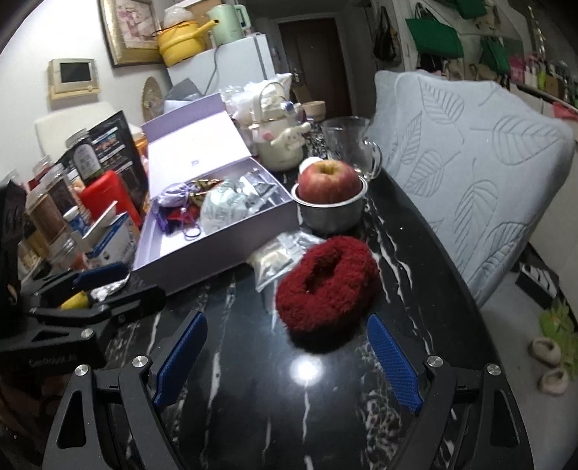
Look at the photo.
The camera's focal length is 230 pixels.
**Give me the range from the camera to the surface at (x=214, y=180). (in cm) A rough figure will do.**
41 centimetres

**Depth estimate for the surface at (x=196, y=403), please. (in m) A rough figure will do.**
0.16 metres

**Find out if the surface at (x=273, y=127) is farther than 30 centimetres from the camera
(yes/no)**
yes

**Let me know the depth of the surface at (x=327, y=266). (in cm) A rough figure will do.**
21 centimetres

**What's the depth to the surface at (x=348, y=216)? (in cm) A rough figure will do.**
27 centimetres

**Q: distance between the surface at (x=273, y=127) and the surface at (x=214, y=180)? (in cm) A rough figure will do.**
15 centimetres

